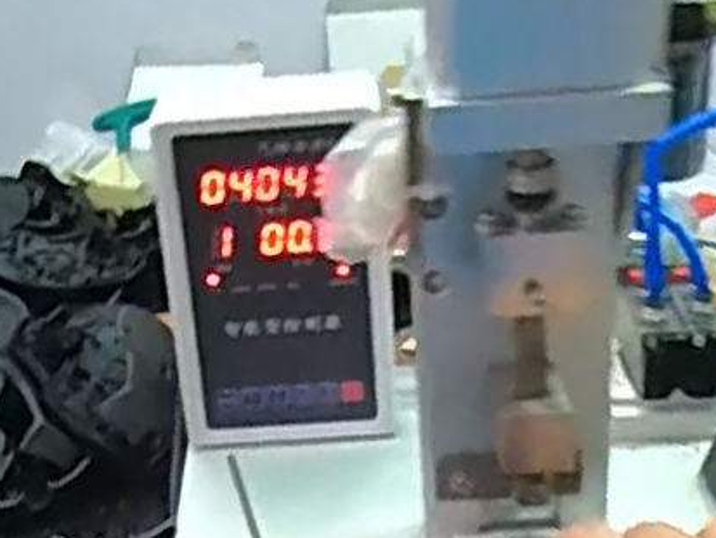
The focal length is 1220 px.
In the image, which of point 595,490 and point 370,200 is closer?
point 370,200

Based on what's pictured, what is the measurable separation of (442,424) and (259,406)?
0.557 feet

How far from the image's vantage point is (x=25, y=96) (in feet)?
4.684

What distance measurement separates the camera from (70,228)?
2.932ft

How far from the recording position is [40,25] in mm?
1378

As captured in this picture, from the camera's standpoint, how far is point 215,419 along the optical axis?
62.8 cm

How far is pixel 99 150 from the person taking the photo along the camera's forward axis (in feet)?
3.492

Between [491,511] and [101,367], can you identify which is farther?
[101,367]

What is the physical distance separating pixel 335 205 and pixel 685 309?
0.247 metres

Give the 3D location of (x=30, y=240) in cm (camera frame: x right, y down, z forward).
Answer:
(-22.7, -2.0, 83.7)

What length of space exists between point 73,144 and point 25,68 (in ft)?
1.259

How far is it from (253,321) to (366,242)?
0.188 m

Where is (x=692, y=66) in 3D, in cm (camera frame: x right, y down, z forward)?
(28.8, -17.4, 107.2)

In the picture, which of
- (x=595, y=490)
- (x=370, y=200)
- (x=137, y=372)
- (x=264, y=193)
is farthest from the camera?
(x=137, y=372)

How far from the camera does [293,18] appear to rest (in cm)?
144.3

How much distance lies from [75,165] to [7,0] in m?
0.406

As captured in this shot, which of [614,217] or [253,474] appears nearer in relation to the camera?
[614,217]

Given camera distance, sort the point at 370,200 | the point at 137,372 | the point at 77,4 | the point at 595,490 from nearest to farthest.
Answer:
the point at 370,200
the point at 595,490
the point at 137,372
the point at 77,4

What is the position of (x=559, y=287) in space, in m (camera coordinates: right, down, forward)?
(0.072, 0.007, 0.447)

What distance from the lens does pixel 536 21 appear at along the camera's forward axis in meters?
0.362

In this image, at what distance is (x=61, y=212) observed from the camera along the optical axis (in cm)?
94.0

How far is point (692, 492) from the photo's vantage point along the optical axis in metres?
0.584
